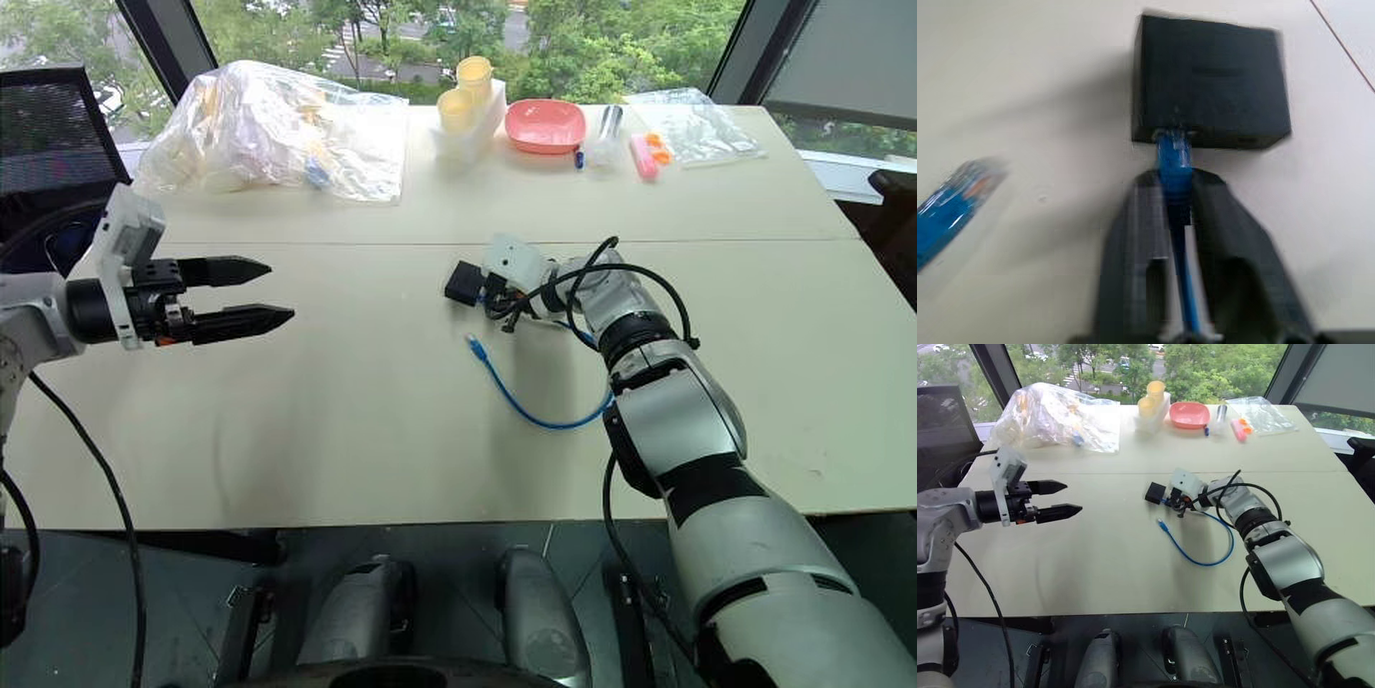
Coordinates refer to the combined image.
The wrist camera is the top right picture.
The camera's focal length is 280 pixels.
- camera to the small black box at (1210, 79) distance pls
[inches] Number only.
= 4
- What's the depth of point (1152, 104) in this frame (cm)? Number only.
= 9
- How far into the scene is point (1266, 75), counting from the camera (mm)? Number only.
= 99
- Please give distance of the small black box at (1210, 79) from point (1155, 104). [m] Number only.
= 0.02
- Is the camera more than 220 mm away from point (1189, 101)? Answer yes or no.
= No
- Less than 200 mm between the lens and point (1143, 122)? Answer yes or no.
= Yes
